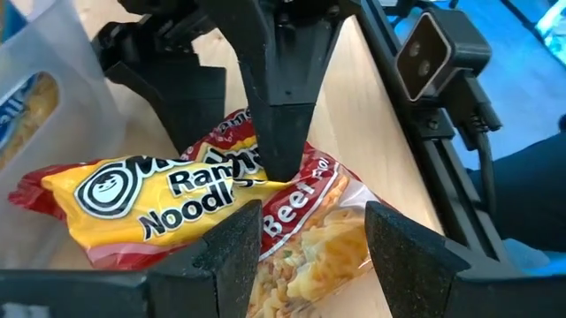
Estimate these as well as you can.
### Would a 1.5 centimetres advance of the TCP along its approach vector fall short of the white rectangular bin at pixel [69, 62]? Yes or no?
yes

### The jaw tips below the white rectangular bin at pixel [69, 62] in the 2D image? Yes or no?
yes

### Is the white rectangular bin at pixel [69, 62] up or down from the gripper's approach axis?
up

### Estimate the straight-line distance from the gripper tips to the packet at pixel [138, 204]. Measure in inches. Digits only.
2.4

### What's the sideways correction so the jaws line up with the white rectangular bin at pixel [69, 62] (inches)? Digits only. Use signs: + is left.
+4.1

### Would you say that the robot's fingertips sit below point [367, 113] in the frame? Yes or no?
yes

